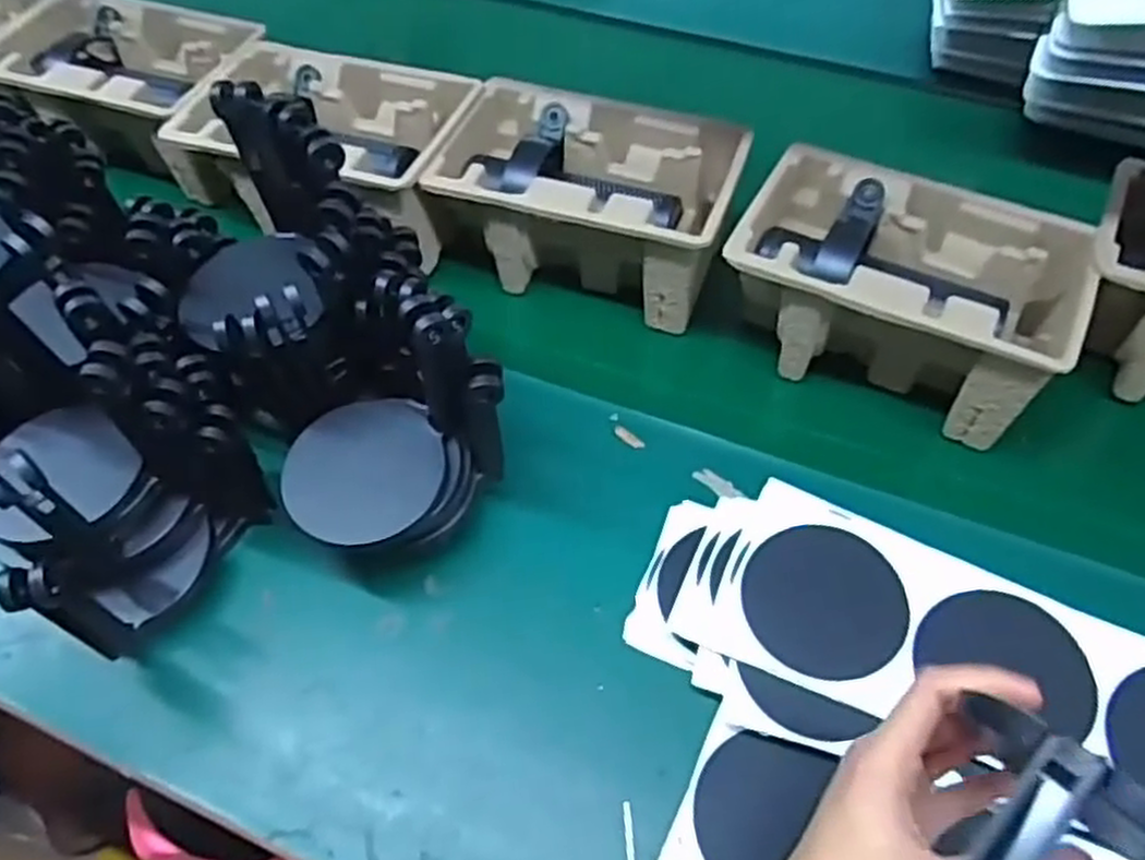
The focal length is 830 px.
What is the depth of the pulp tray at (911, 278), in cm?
59.6
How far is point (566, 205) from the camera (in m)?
0.61
